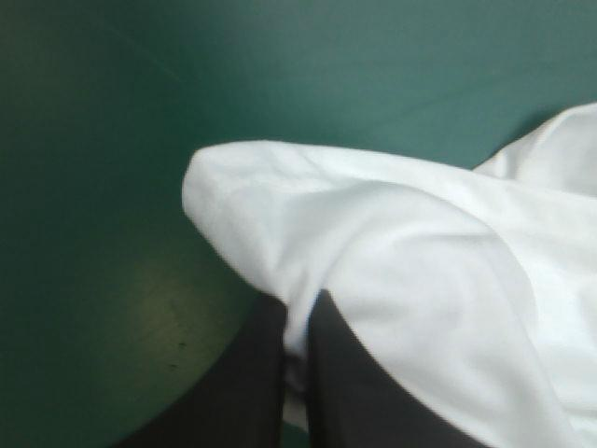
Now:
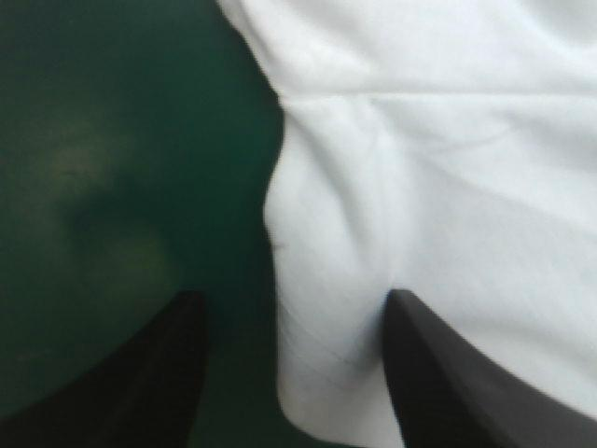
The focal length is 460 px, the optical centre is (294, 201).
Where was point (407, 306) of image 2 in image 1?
on the gripper
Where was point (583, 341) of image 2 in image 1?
out of view
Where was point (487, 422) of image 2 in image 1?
on the gripper
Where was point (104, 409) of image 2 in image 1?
on the gripper
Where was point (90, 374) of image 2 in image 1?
on the gripper
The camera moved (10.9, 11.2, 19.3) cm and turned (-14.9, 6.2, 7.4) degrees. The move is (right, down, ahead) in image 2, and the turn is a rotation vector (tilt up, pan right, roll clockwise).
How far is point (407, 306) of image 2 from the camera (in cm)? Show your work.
Match in image 1: it moves with the camera, so can't triangulate
Depth by eye ≈ 10.5 cm
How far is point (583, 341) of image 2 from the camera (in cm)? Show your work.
Match in image 1: out of view, so can't triangulate
Depth by eye ≈ 12.5 cm
